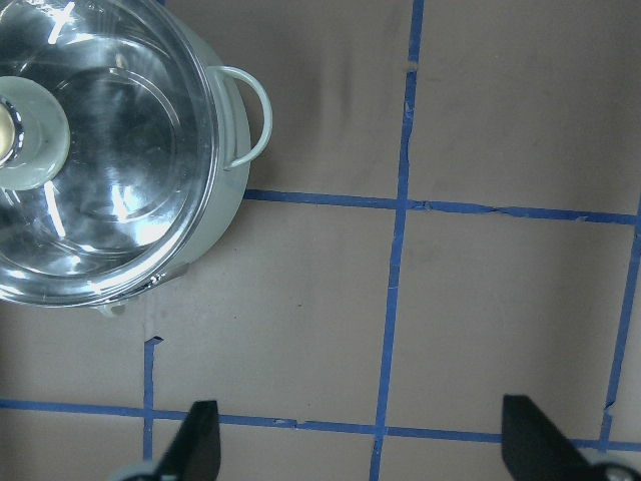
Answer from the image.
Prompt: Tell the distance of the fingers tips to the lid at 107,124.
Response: around 277 mm

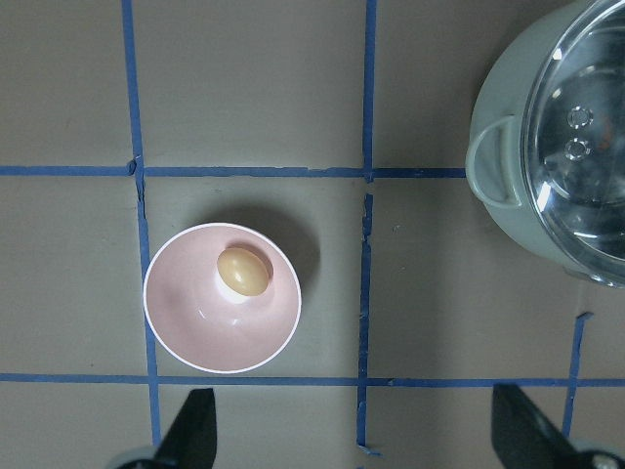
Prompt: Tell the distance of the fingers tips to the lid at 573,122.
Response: around 378 mm

